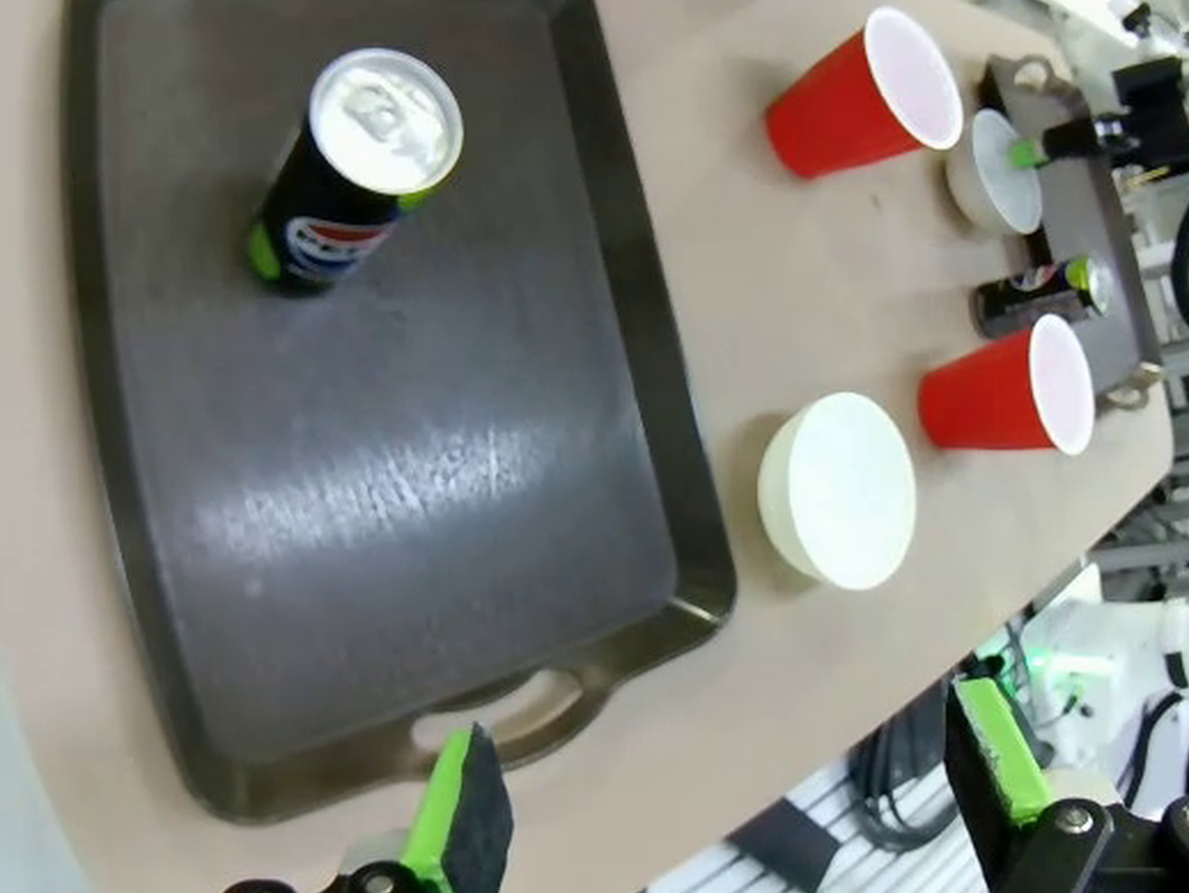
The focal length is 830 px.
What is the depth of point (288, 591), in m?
0.31
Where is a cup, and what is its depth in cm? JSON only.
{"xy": [880, 97], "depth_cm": 46.0}
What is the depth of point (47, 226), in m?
0.26
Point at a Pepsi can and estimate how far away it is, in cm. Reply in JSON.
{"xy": [379, 136], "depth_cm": 24.2}
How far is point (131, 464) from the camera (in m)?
0.27
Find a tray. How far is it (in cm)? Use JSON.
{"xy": [400, 492], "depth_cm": 34.6}
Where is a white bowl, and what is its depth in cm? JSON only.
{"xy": [834, 492], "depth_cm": 46.2}
